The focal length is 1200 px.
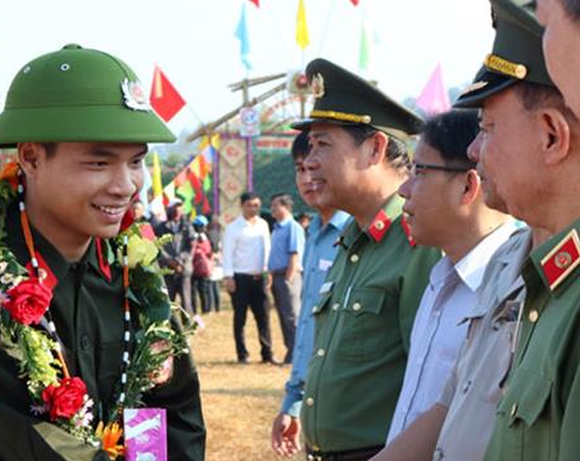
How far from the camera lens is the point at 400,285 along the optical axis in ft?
14.8

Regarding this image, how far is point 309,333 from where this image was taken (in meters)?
5.70

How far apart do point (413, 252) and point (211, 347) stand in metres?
14.3

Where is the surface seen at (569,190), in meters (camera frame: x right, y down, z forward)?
(0.56, -0.08, 2.39)

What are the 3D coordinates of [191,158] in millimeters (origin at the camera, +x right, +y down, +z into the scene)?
(-2658, -1942, 32426)

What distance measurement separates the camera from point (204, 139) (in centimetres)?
3255

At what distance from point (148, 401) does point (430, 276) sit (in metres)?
1.24

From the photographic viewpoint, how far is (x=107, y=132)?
2862 mm

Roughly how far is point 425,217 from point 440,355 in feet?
1.63

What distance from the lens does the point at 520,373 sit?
2233 mm

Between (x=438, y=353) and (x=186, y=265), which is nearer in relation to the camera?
(x=438, y=353)

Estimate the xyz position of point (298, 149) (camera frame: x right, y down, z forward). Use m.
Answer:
(0.04, -0.43, 6.34)

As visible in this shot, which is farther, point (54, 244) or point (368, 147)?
point (368, 147)

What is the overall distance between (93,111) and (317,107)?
233 centimetres

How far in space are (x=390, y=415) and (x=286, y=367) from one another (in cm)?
1156

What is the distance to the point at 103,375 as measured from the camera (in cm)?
305

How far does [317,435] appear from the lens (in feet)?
14.8

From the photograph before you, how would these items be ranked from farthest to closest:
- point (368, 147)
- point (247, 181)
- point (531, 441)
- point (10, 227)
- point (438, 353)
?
point (247, 181)
point (368, 147)
point (438, 353)
point (10, 227)
point (531, 441)

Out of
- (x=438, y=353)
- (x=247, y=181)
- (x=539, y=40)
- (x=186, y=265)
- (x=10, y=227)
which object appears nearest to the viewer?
(x=539, y=40)

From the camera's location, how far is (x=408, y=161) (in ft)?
16.6

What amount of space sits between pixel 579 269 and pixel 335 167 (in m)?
2.74

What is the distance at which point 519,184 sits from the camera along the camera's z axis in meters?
2.46

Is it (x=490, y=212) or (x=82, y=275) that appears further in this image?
(x=490, y=212)
